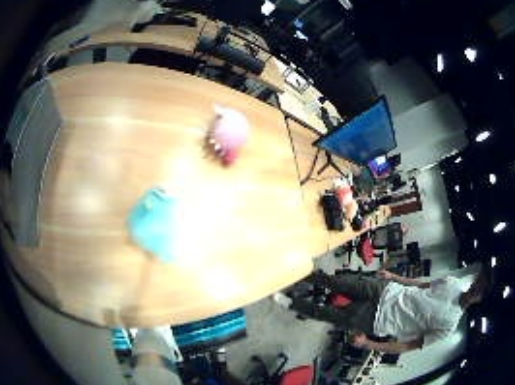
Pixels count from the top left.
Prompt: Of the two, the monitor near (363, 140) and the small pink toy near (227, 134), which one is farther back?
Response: the monitor

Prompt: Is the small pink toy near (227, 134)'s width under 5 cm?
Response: no

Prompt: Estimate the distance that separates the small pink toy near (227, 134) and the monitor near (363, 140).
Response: 71.7 cm

